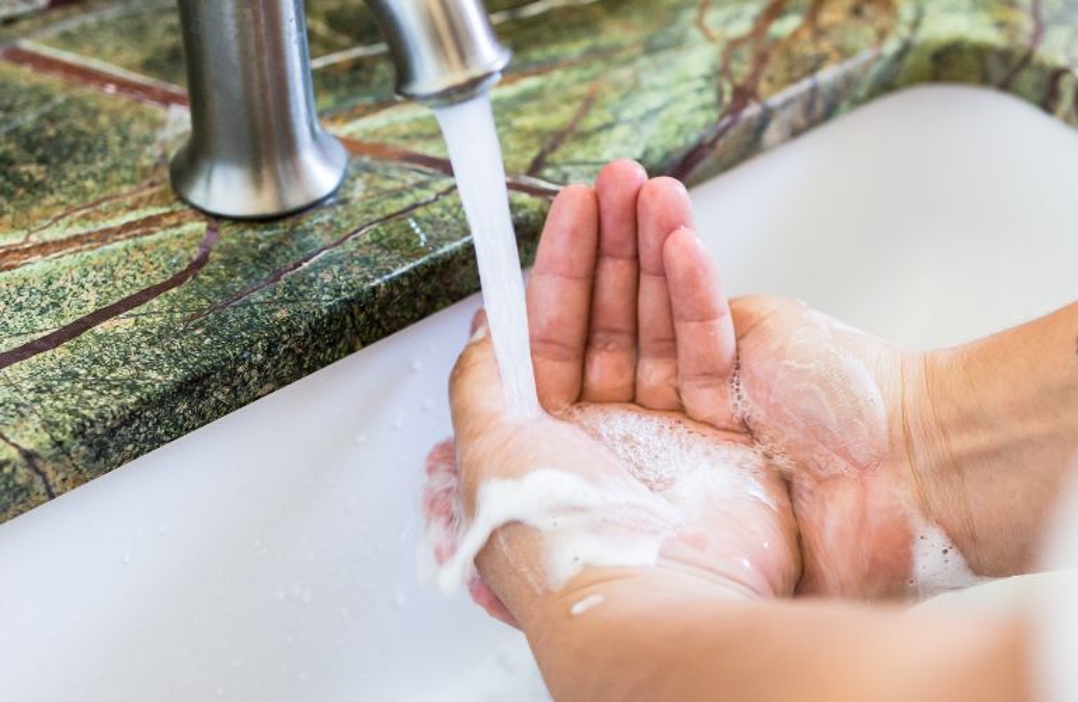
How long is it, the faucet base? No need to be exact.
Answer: Best guess, 5 centimetres.
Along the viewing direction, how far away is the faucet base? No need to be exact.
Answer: Approximately 50 centimetres.
